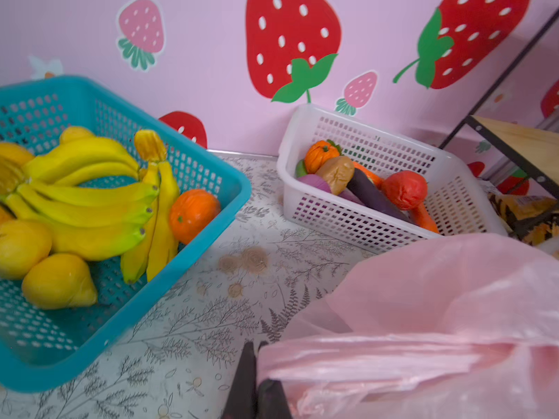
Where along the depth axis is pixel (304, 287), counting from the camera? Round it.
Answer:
About 35cm from the camera.
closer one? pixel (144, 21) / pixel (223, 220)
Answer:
Pixel (223, 220) is nearer.
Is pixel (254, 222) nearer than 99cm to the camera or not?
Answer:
Yes.
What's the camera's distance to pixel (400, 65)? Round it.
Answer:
It's roughly 50cm from the lens.
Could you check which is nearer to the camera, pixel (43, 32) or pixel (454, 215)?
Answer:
Pixel (43, 32), I think.
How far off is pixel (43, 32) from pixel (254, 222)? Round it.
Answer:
Just about 42cm.
